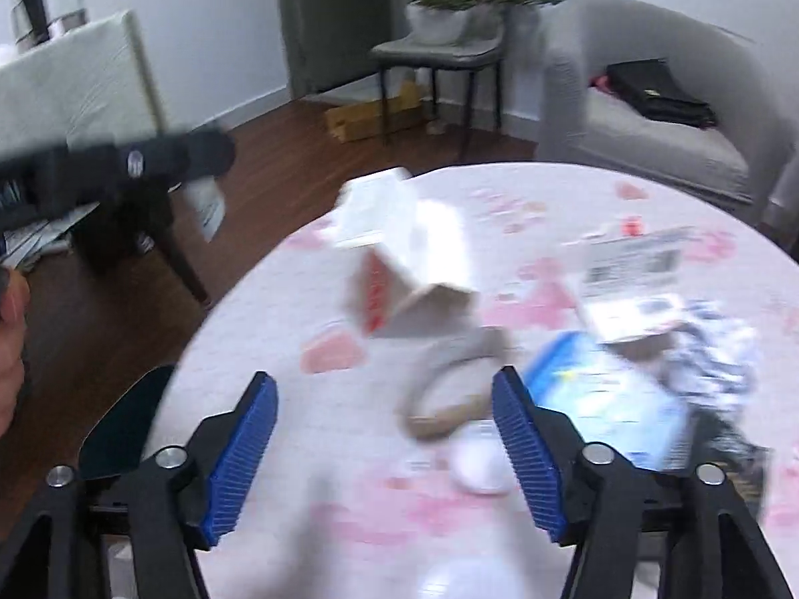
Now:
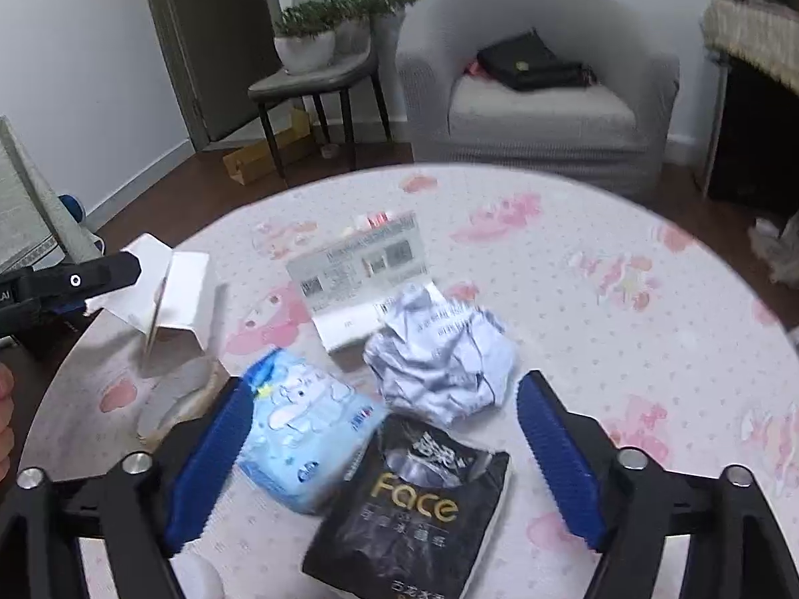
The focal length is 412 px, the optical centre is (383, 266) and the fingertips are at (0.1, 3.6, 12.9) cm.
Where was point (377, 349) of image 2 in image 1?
[685, 348]
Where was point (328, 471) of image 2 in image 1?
[653, 461]
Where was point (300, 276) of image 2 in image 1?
[594, 261]
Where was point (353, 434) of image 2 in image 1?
[664, 426]
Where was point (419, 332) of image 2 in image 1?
[721, 339]
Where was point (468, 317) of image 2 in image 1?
[753, 334]
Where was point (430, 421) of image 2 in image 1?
[717, 419]
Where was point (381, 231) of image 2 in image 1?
[665, 235]
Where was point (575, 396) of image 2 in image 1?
[783, 415]
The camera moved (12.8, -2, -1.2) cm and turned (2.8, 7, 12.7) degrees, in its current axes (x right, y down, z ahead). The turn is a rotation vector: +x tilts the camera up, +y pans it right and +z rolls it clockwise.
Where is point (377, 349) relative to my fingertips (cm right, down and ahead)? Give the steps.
Same point in image 1: (685, 348)
Lens distortion: too large to triangulate
Depth by eye ~ 17.4 cm
Right of the camera = (x - centre x) * depth / focal length = (377 - 383) * 17.4 / 412 = -0.3 cm
Down from the camera = (y - centre y) * depth / focal length = (349 - 266) * 17.4 / 412 = 3.5 cm
Offset = (right, down, depth) - fingertips = (-0.3, 3.5, 17.4) - (0.1, 3.6, 12.9) = (-0.4, -0.1, 4.5) cm
Would closing now pinch that exact spot? no
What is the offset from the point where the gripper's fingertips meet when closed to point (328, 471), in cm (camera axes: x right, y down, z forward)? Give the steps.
Same point in image 1: (653, 461)
Lens distortion: too large to triangulate
Depth by eye ~ 14.5 cm
Right of the camera ~ -2.1 cm
Down from the camera ~ 8.0 cm
Offset = (right, down, depth) - fingertips = (-2.1, 8.0, 14.5) - (0.1, 3.6, 12.9) = (-2.2, 4.4, 1.6) cm
Would closing now pinch that exact spot? no
